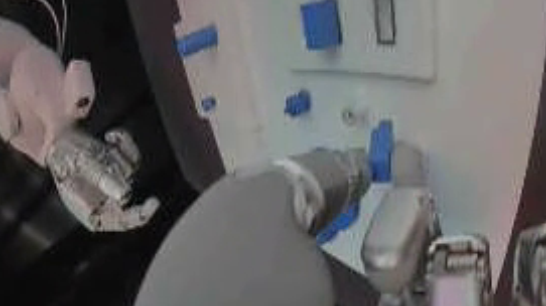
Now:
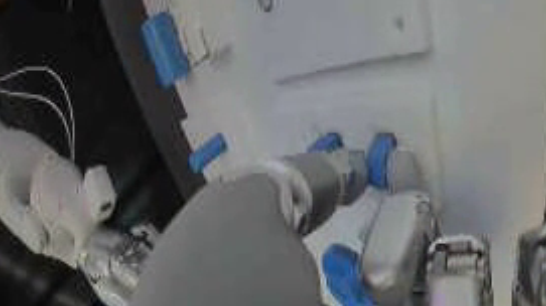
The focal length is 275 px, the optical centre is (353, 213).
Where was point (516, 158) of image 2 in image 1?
[515, 14]
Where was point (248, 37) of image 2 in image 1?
out of view
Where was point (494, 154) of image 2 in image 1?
[492, 10]
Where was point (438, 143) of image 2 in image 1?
[435, 0]
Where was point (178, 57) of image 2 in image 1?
out of view
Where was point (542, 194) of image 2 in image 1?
[541, 57]
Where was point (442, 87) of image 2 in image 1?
out of view
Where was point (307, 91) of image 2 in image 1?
out of view
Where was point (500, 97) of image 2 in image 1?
out of view
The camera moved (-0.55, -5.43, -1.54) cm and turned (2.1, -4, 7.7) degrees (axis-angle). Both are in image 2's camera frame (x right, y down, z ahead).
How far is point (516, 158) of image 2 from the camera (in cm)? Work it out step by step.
Same point in image 1: (515, 14)
Lens distortion: too large to triangulate
Depth ≈ 10.7 cm
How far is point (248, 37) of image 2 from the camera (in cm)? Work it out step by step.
Same point in image 1: out of view, so can't triangulate
Depth ≈ 16.6 cm
